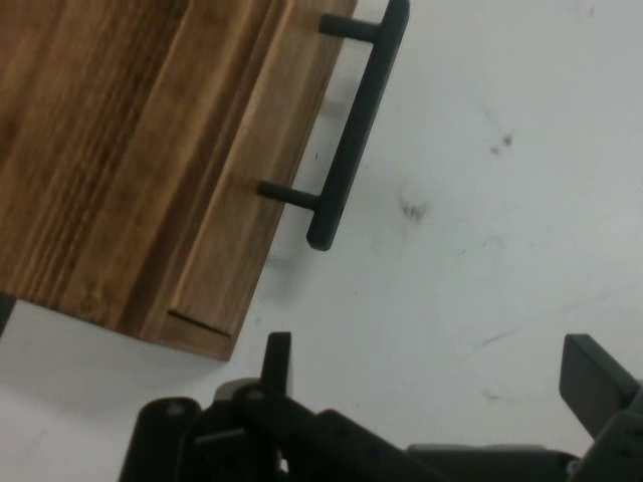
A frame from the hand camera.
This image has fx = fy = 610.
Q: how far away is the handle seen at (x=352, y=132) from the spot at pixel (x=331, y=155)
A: Around 8.5 cm
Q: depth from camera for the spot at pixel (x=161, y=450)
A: Around 10.8 cm
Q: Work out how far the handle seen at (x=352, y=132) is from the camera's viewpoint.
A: Around 38.3 cm
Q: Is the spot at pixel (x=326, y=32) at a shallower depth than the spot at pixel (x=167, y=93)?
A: Nope
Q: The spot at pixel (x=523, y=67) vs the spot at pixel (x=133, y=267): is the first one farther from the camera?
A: Yep
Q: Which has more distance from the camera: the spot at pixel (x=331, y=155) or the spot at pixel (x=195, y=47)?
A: The spot at pixel (x=331, y=155)
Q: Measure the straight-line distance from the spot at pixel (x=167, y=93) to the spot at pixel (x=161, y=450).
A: Around 26.1 cm
